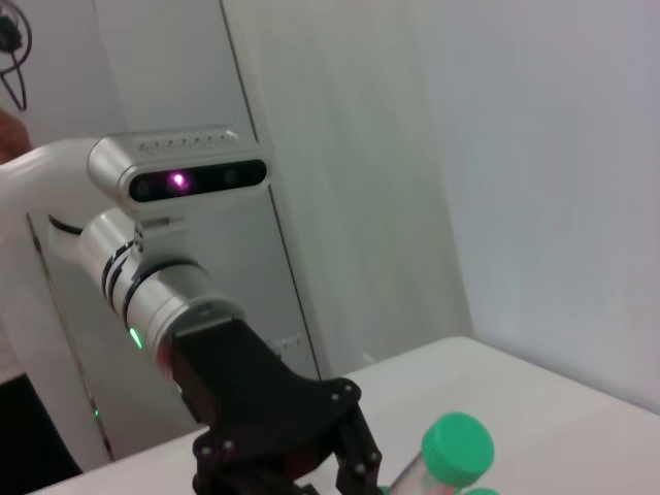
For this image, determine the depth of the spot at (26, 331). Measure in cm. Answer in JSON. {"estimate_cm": 184.5}
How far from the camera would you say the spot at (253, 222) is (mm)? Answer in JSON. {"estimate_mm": 1831}
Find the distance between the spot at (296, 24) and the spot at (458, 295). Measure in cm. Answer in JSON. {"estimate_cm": 66.6}
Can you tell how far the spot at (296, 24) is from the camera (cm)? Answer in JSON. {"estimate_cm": 126.0}
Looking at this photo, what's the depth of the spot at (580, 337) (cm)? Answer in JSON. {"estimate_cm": 67.8}
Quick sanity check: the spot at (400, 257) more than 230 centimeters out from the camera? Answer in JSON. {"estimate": false}
